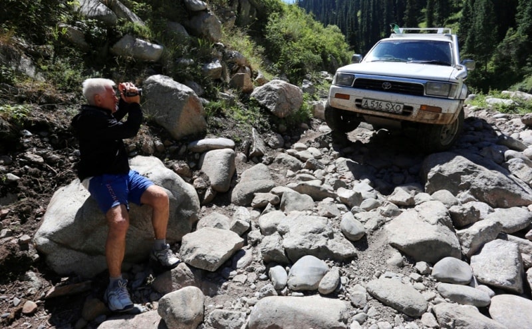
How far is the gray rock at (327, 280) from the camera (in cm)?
285.2
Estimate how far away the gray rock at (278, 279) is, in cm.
301.2
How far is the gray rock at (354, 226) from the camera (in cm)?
352.9
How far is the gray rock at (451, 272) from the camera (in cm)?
299.8
